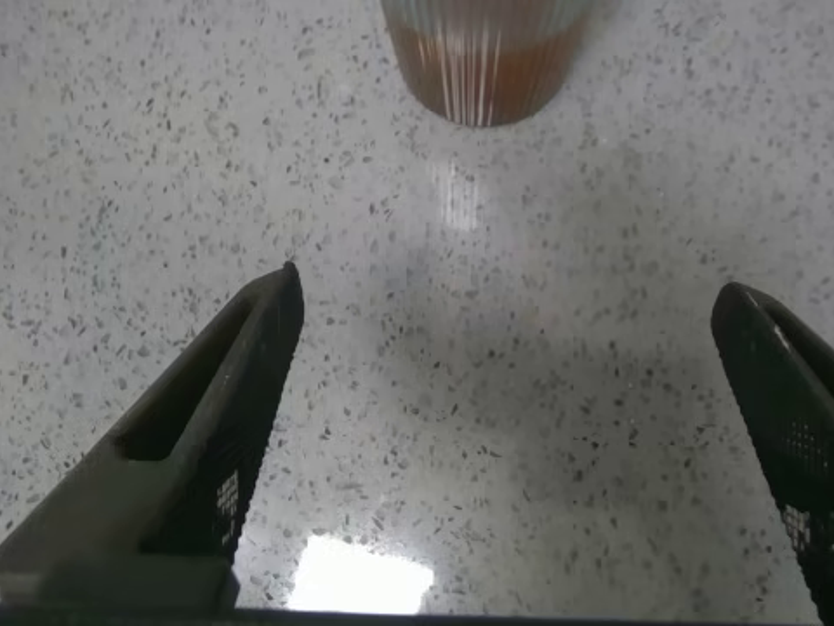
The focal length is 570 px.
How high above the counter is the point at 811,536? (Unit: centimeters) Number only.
11.9

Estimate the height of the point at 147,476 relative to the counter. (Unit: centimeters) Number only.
13.5

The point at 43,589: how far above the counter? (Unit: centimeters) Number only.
14.6

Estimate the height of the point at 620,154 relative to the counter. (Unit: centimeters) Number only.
0.0

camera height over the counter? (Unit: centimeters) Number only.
21.1

